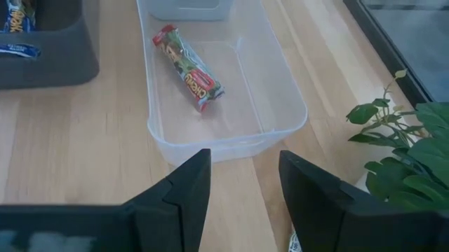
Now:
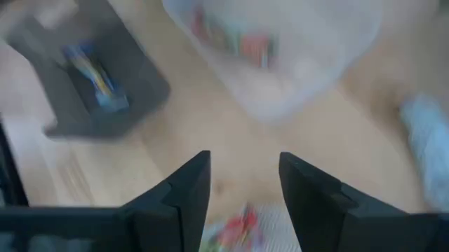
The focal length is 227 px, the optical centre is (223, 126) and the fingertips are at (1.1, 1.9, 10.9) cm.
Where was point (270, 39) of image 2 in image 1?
[216, 85]
